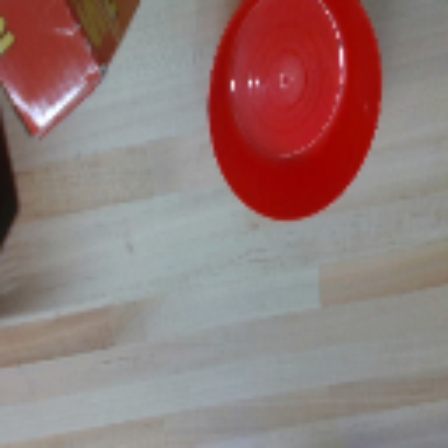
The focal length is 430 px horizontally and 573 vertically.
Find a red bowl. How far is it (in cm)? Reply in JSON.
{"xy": [295, 106], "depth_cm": 33.2}
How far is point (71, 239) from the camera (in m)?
0.371
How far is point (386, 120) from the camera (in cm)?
33.7
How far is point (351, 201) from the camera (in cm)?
36.2
